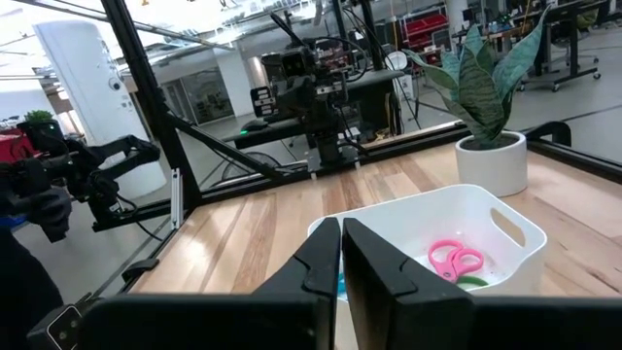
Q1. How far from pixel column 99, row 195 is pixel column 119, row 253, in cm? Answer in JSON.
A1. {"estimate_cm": 234.6}

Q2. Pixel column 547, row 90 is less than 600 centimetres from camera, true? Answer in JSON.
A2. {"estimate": true}

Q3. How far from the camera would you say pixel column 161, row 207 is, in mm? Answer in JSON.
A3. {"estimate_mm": 802}

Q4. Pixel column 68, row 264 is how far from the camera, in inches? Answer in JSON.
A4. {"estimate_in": 110.6}

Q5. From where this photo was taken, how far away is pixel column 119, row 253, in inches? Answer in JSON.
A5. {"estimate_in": 108.3}

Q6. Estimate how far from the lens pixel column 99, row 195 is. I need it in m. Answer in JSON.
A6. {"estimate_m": 0.800}

